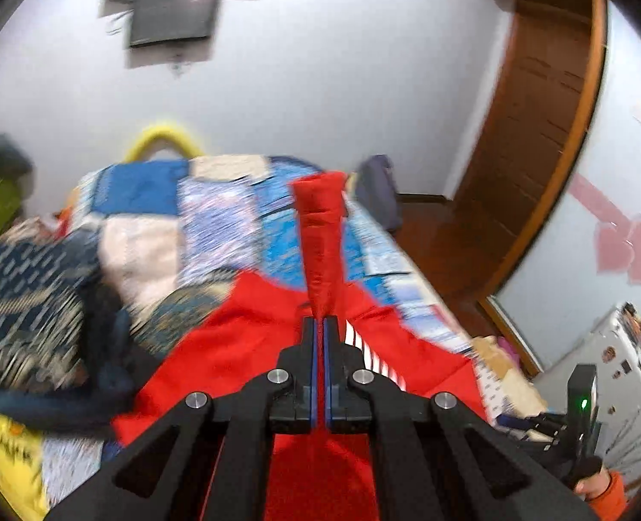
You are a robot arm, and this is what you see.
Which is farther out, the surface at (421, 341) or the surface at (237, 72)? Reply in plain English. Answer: Between the surface at (421, 341) and the surface at (237, 72), the object deeper in the scene is the surface at (237, 72).
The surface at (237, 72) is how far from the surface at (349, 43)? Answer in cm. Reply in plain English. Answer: A string stretched from the surface at (349, 43) to the surface at (237, 72) would measure 59.0 centimetres.
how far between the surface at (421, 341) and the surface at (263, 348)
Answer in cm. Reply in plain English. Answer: Going straight from the surface at (421, 341) to the surface at (263, 348) covers 24.9 centimetres.
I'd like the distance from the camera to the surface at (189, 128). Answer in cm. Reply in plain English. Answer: By my estimate, the surface at (189, 128) is 105.2 centimetres from the camera.
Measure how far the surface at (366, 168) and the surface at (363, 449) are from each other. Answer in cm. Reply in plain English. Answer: The surface at (366, 168) and the surface at (363, 449) are 145.9 centimetres apart.
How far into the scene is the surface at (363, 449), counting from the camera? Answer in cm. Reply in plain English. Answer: The camera sees the surface at (363, 449) at a depth of 24.0 centimetres.
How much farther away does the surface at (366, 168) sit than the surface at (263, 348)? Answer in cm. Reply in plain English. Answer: The surface at (366, 168) is farther from the camera than the surface at (263, 348) by 115.6 centimetres.
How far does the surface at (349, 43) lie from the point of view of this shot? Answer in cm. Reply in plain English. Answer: The surface at (349, 43) has a depth from the camera of 100.5 centimetres.
